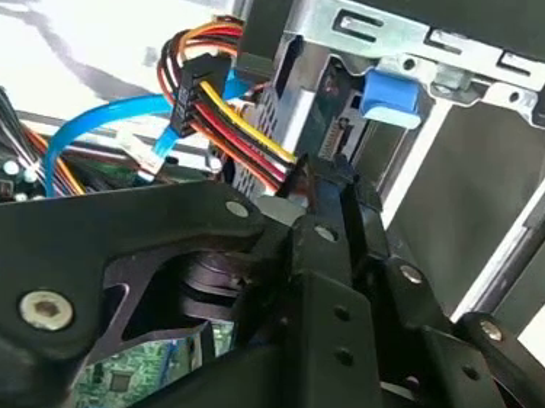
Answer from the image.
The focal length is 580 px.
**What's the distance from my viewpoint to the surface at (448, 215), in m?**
Roughly 0.261 m

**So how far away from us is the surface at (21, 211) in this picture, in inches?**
Roughly 3.4 in

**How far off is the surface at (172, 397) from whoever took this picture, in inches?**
Roughly 2.9 in

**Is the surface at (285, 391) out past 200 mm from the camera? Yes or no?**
No

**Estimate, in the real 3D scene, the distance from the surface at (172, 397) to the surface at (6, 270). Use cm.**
Roughly 2.7 cm

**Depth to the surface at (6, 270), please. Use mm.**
Roughly 75 mm

